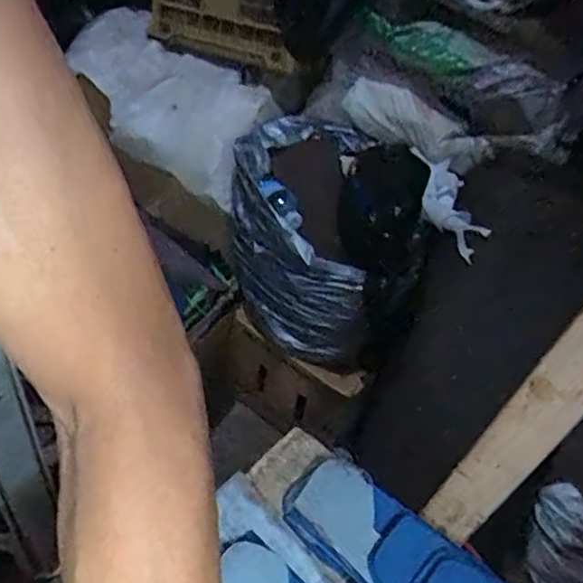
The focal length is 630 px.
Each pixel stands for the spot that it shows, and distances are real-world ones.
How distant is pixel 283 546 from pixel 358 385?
0.91 metres

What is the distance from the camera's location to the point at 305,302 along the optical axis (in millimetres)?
1316

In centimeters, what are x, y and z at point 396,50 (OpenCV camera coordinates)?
(21.7, -50.1, 132.7)

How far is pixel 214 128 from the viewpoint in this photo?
1.62m

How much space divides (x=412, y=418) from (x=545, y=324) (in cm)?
35.1

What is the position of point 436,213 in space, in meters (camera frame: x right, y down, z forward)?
(0.287, -0.154, 1.265)

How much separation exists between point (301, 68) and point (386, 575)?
125.9 cm

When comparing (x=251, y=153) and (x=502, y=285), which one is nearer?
(x=502, y=285)

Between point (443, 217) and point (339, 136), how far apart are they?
1.088ft

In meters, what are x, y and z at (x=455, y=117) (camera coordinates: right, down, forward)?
(0.341, -0.363, 1.332)

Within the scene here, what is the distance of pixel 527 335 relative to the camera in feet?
3.73

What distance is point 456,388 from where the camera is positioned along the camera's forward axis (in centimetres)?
125.7

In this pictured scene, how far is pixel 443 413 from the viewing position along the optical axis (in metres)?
1.28

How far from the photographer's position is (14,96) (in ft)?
0.69

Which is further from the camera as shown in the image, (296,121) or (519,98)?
(296,121)

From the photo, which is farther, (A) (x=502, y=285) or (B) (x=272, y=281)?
(B) (x=272, y=281)

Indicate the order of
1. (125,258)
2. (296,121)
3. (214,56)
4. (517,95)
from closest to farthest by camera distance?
1. (125,258)
2. (517,95)
3. (296,121)
4. (214,56)

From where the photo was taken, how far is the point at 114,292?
252 mm

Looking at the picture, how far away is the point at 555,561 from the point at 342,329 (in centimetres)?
68.7

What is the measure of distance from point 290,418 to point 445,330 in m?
0.42

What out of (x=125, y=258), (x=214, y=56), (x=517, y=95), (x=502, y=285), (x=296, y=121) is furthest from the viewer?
(x=214, y=56)

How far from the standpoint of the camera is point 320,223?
4.639 ft

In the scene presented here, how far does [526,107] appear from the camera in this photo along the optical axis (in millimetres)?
1285
